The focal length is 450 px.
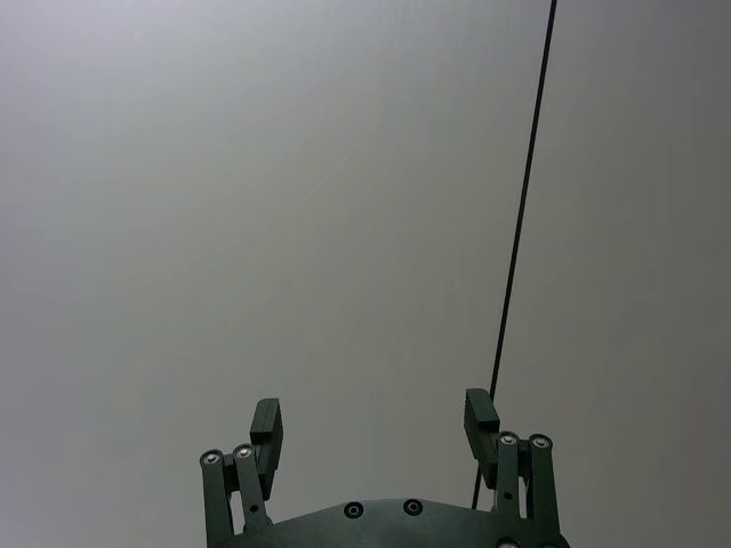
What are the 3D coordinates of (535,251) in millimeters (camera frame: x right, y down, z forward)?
(139, -18, 361)

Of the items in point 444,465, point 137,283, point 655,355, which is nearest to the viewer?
point 655,355

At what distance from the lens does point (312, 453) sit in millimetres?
418

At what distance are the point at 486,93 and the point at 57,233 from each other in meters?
0.47

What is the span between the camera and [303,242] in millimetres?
416

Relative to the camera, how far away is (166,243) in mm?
456

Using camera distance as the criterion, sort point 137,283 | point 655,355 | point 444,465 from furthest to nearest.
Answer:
point 137,283 → point 444,465 → point 655,355

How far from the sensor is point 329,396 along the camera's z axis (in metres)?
0.41

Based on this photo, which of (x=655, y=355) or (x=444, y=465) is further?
(x=444, y=465)

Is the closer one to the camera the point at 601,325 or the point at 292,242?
the point at 601,325

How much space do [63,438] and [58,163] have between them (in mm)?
306

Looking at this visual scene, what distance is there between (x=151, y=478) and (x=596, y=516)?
16.64 inches

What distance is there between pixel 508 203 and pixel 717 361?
0.629ft

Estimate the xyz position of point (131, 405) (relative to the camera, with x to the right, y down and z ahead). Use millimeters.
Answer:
(-242, 139, 470)

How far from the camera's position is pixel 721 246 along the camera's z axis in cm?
32.6

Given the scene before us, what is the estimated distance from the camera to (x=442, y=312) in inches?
15.09

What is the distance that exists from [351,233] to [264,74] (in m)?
0.17

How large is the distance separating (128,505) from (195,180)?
351 millimetres

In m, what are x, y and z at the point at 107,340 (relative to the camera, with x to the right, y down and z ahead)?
(-0.271, 0.071, 0.476)

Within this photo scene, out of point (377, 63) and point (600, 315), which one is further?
point (377, 63)

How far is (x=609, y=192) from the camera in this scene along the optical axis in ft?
1.13

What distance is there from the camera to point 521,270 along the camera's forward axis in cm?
36.4

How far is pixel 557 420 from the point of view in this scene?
36.0 cm
